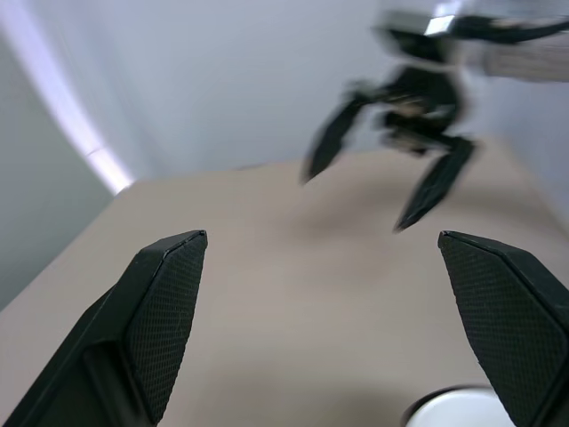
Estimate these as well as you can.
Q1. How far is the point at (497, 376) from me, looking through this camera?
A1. about 3.0 in

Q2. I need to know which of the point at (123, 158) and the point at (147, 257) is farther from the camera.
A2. the point at (123, 158)

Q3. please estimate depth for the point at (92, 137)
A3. about 33.9 in

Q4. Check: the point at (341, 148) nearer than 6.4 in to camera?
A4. no

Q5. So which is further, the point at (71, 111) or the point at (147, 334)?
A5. the point at (71, 111)

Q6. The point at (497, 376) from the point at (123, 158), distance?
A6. about 38.9 in

